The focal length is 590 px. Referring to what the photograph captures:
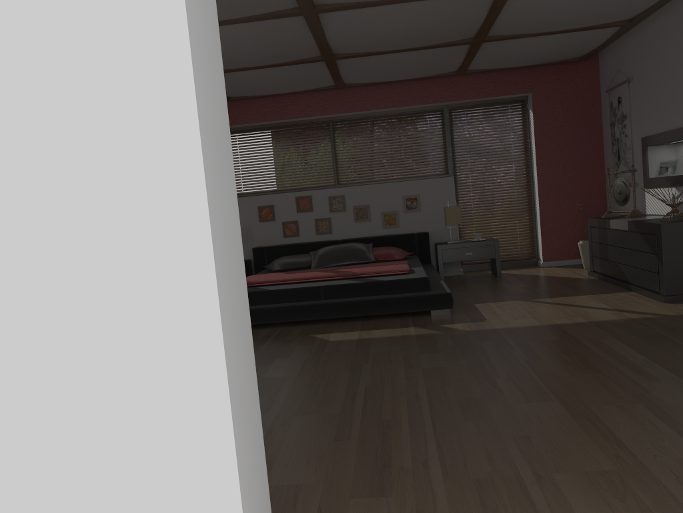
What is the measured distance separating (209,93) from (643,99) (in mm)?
5950

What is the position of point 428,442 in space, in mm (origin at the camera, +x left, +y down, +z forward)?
(-346, 739, 2353)

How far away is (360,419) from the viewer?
8.80ft

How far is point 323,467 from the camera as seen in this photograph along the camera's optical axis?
2218 mm

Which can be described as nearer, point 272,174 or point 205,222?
point 205,222

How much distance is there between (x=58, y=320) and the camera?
1.05 metres

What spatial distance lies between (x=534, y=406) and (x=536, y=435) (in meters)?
0.33

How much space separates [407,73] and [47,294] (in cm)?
584

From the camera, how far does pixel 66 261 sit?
3.40 feet

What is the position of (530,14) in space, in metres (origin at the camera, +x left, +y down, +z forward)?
(-1.51, -1.92, 4.71)

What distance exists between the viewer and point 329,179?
754 centimetres

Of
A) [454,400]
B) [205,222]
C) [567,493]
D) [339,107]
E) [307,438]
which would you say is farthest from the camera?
[339,107]

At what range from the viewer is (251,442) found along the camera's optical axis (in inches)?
45.2

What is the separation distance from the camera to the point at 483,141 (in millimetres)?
7344

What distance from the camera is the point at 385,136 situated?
293 inches

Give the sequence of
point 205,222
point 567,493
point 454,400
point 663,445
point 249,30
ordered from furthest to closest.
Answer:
point 249,30, point 454,400, point 663,445, point 567,493, point 205,222

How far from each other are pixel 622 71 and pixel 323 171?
3.57 metres

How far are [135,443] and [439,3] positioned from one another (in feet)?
13.3

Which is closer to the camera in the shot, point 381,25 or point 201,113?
point 201,113

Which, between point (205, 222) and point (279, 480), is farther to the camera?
point (279, 480)

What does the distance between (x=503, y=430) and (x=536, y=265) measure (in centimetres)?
541

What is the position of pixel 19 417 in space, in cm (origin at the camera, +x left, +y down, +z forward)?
(58, 29, 107)

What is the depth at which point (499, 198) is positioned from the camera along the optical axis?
741 centimetres
